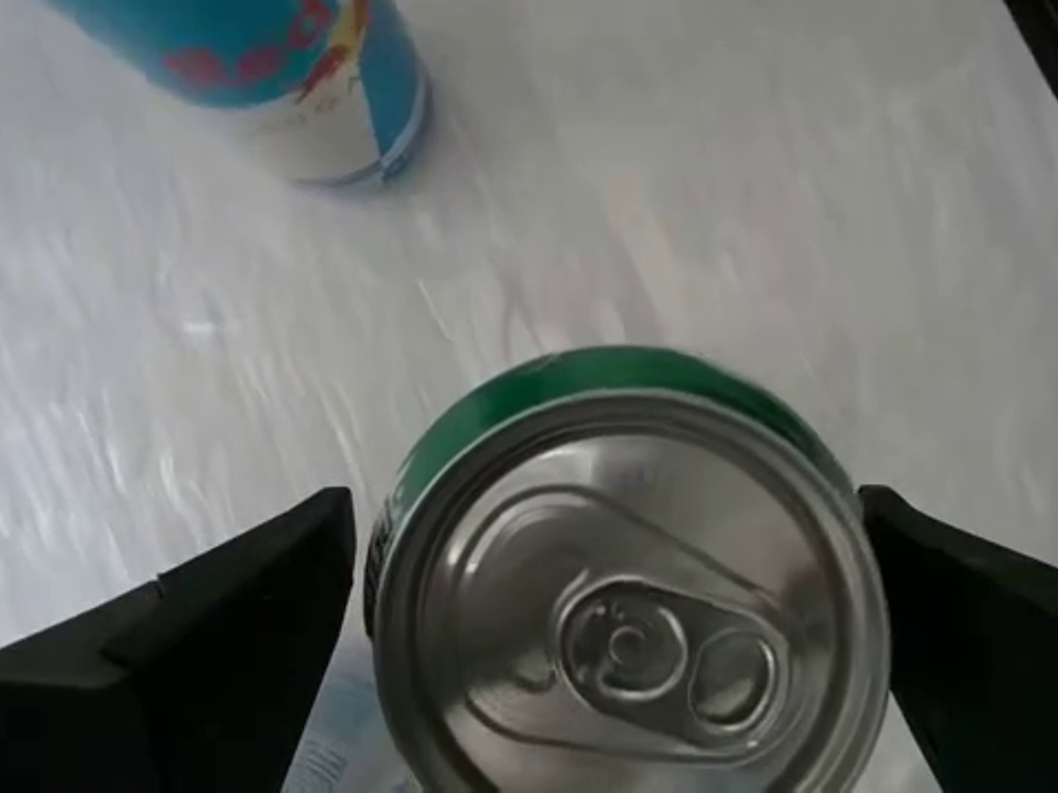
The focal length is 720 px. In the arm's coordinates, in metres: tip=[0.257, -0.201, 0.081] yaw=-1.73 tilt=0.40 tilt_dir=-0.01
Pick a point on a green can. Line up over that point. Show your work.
Green can: pixel (629, 584)
Going straight down, the gripper lands at: (606, 527)
Error right in the image ~ 0.002 m
Error up in the image ~ -0.002 m
Image right, in the arm's axes = (cos(yaw), sin(yaw)) = (cos(-1.73), sin(-1.73)) = (-0.159, -0.987)
Image up, in the arm's axes = (-sin(yaw), cos(yaw)) = (0.987, -0.159)
Move = error right * image right + error up * image up = 0.002 * (-0.159, -0.987) + (-0.002) * (0.987, -0.159) = (-0.002, -0.002) m
New position = tip + move = (0.257, -0.201) + (-0.002, -0.002) = (0.255, -0.203) m
Distance to move = sqrt((-0.002)**2 + (-0.002)**2) = 0.003 m
Already lined up (within 0.02 m)? 0.003 < 0.02, so yes
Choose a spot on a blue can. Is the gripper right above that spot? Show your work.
Blue can: pixel (272, 78)
Going straight down, the gripper lands at: (606, 527)
Error right in the image ~ -0.061 m
Error up in the image ~ 0.081 m
Image right, in the arm's axes = (cos(yaw), sin(yaw)) = (cos(-1.73), sin(-1.73)) = (-0.159, -0.987)
Image up, in the arm's axes = (-sin(yaw), cos(yaw)) = (0.987, -0.159)
Move = error right * image right + error up * image up = -0.061 * (-0.159, -0.987) + 0.081 * (0.987, -0.159) = (0.090, 0.047) m
New position = tip + move = (0.257, -0.201) + (0.090, 0.047) = (0.347, -0.154) m
Distance to move = sqrt(0.090**2 + 0.047**2) = 0.102 m
Lined up (within 0.02 m)? 0.102 >= 0.02, so no
